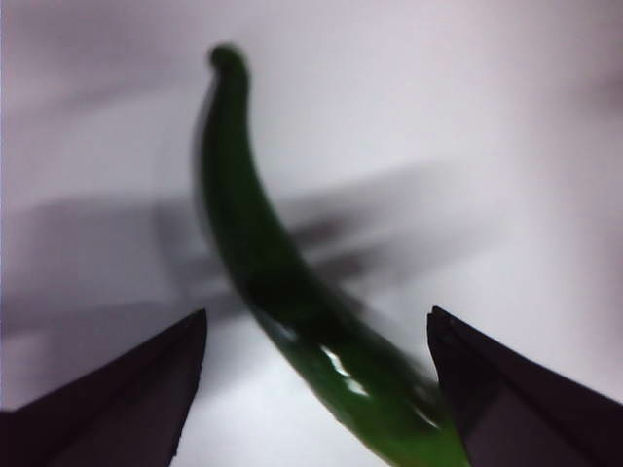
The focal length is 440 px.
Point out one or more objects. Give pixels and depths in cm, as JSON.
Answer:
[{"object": "cucumber", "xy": [292, 310], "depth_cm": 13.8}]

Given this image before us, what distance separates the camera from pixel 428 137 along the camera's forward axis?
0.185 meters

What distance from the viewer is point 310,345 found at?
0.447ft

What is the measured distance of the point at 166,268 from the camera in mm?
156

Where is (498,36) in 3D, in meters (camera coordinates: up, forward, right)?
(0.086, 0.194, 0.078)

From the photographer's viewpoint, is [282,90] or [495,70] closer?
[282,90]

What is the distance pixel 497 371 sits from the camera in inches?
3.27

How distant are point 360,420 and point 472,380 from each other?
0.185ft

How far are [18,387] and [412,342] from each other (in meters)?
0.127

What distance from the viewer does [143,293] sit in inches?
6.08

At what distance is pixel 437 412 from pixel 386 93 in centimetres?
13.2

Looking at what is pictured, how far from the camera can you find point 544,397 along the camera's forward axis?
72 mm

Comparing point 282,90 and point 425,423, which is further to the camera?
point 282,90

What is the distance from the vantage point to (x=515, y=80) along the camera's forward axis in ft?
0.640

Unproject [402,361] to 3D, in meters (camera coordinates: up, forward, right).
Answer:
(-0.030, 0.104, 0.020)

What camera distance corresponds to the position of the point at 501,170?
0.637ft

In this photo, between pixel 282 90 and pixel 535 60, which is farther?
pixel 535 60

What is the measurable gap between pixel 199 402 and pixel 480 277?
14.1 centimetres
